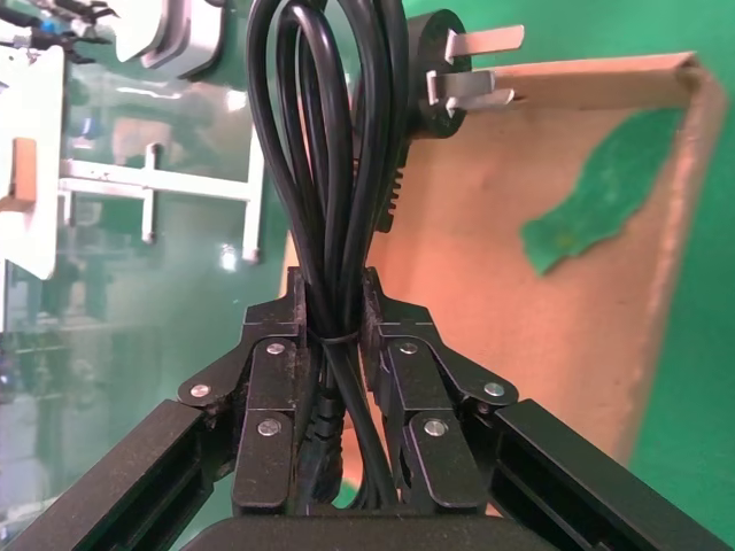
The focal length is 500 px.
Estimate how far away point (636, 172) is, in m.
0.238
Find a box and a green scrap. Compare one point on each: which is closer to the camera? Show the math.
Box: pixel (504, 277), depth ≈ 29.0 cm
Green scrap: pixel (601, 195), depth ≈ 25.0 cm
Compare the depths: 25.0 < 29.0
Answer: green scrap
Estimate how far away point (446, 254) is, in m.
0.318
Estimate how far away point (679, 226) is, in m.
0.226
